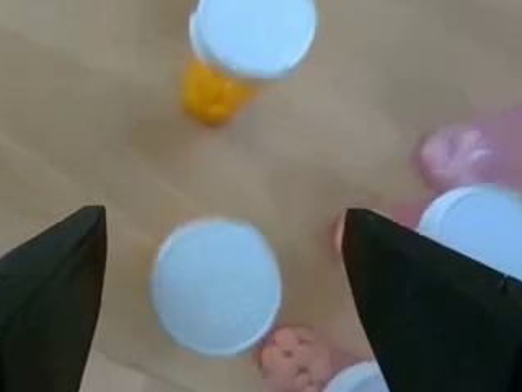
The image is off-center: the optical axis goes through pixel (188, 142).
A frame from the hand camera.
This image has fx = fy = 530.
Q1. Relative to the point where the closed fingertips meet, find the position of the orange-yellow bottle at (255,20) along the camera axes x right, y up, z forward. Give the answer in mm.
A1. [4, 44, 2]

